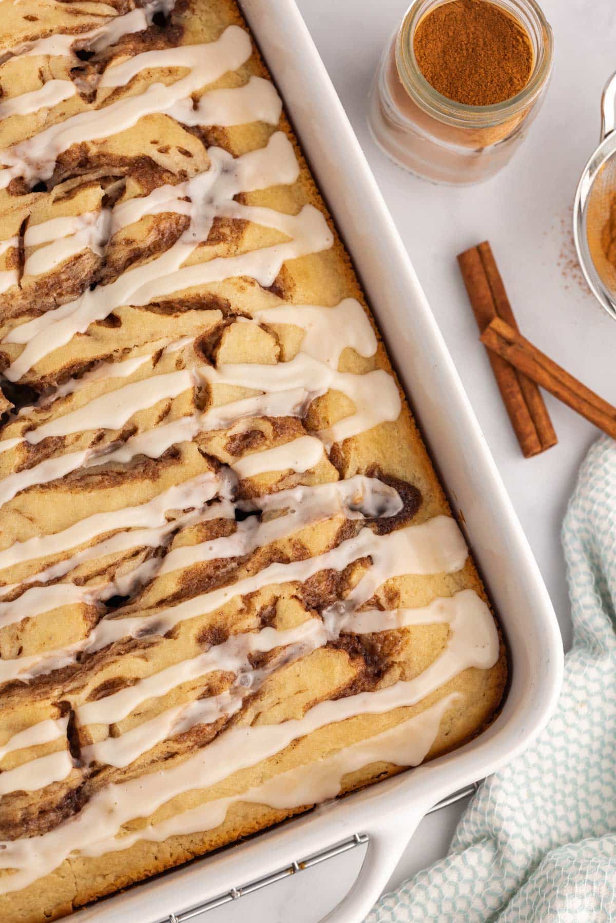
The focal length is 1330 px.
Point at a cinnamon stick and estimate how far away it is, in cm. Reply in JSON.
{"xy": [502, 370], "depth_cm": 51.7}
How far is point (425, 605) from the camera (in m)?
0.451
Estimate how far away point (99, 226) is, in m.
0.450
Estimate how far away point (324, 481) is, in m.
0.449
